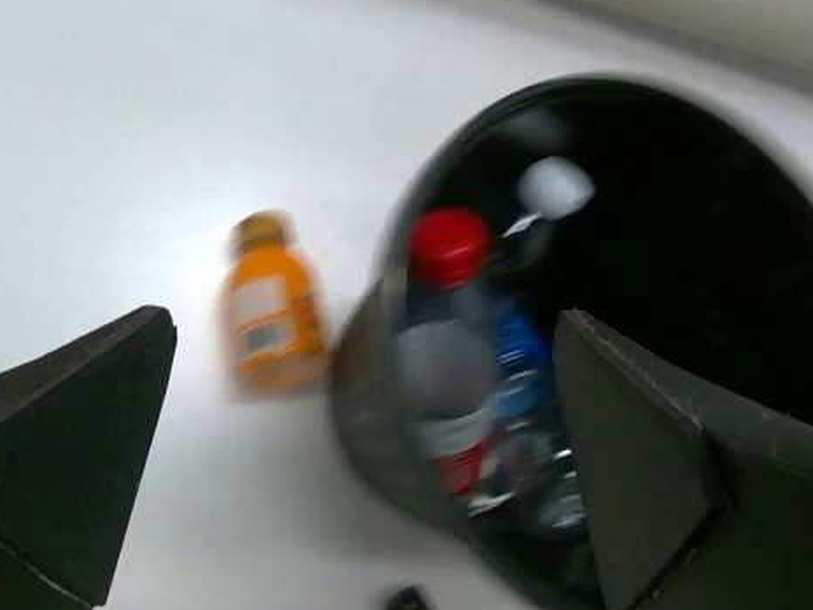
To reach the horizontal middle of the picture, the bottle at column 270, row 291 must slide right.
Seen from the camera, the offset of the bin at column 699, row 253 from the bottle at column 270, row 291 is 0.248 m to the right, 0.026 m up and 0.071 m back.
